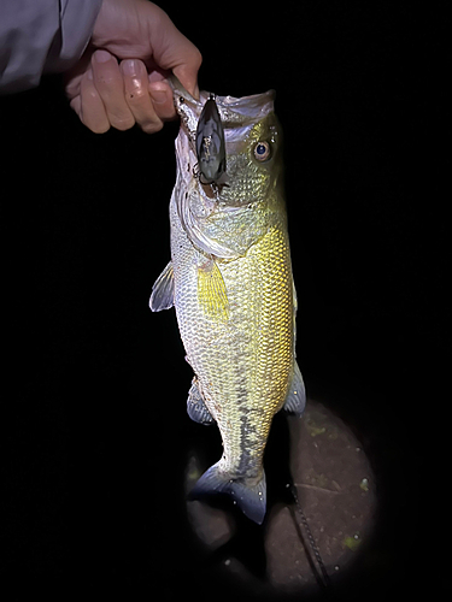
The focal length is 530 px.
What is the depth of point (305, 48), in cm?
63.2
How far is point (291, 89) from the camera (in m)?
0.64
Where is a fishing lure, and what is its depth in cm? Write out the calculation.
Position in the image: (210, 143)
Edges: (210, 95), (211, 183)
Size in the image = √((211 − 210)² + (183 − 95)²) = 88 px
Physical size ≈ 6.0 cm
Depth = focal length × physical size / size in the image = 530 × 6.0 / 88 = 36.1 cm
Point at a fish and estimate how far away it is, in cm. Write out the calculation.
Position in the image: (233, 282)
Edges: (222, 98), (254, 520)
Size in the image = √((254 − 222)² + (520 − 98)²) = 423 px
Physical size ≈ 35.5 cm
Depth = focal length × physical size / size in the image = 530 × 35.5 / 423 = 44.5 cm
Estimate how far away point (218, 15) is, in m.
0.59
